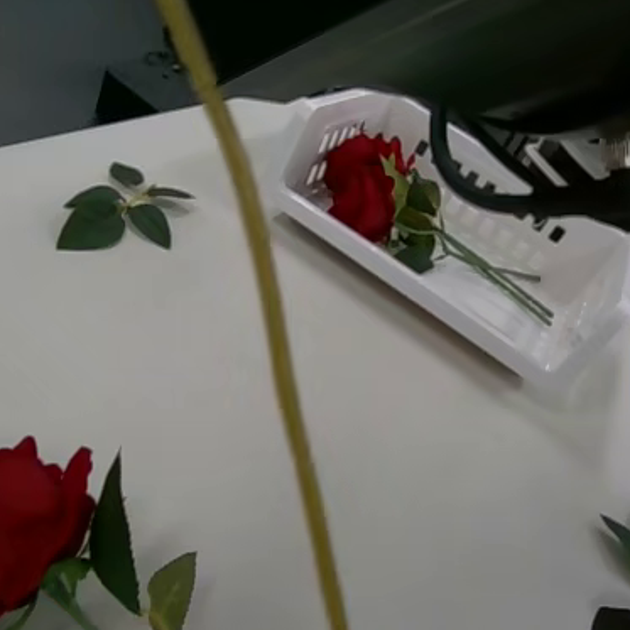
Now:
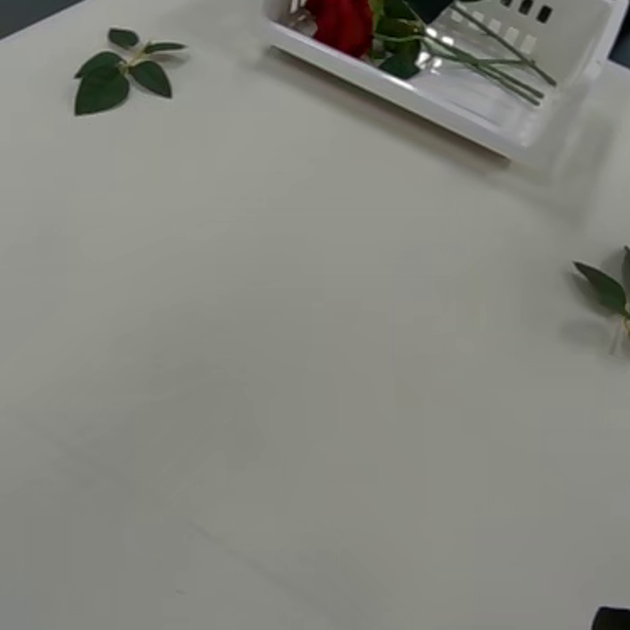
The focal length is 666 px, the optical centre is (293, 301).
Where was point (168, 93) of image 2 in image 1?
[166, 243]
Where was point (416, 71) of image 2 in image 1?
[429, 267]
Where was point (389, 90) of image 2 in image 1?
[402, 282]
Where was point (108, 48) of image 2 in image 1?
[108, 182]
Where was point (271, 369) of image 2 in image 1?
[254, 626]
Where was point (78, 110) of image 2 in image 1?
[61, 244]
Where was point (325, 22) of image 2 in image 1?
[345, 201]
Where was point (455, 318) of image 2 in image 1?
[476, 574]
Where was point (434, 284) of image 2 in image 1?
[452, 524]
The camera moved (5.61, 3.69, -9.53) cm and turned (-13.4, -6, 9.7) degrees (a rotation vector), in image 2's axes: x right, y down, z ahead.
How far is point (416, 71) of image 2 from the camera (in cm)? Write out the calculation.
Same point in image 1: (429, 267)
Lens distortion: small
Corrected for the turn = (429, 267) rotated by (13.4, 6, -9.7) degrees = (489, 72)
Parallax in x = 489 − 416 = 73 px
Pixels from centre = 489 − 293 = 196 px
Depth = (focal length × move right − pixels from centre × move ahead) / parallax = (666 × 5.61 − 196 × (-9.53)) / 73 = (3736.26 − (-1867.88)) / 73 = 5604.14 / 73 = 76.8 cm
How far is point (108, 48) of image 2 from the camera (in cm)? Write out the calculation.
Same point in image 1: (108, 182)
Lens distortion: small
Corrected for the turn = (108, 182) rotated by (13.4, 6, -9.7) degrees = (140, 47)
Parallax in x = 140 − 108 = 32 px
Pixels from centre = 140 − 293 = -153 px
Depth = (focal length × move right − pixels from centre × move ahead) / parallax = (666 × 5.61 − (-153) × (-9.53)) / 32 = (3736.26 − 1458.09) / 32 = 2278.17 / 32 = 71.2 cm
